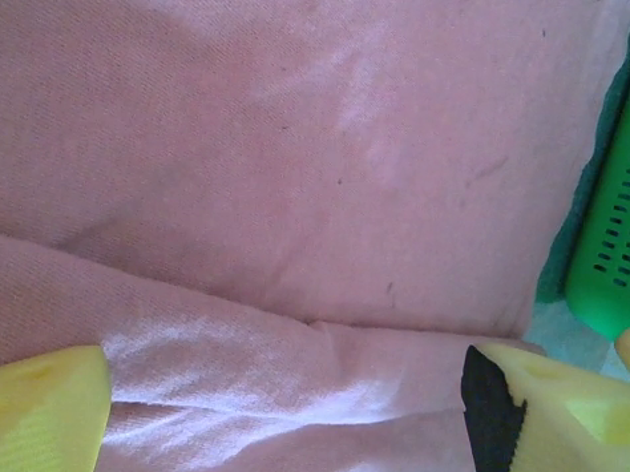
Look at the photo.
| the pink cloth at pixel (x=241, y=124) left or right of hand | left |
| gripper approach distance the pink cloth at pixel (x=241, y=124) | 5 centimetres |
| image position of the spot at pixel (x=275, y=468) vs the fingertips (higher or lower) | lower |
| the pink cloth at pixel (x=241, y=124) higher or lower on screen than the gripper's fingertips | higher |
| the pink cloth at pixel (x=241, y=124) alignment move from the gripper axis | left: 1 centimetre and up: 3 centimetres |
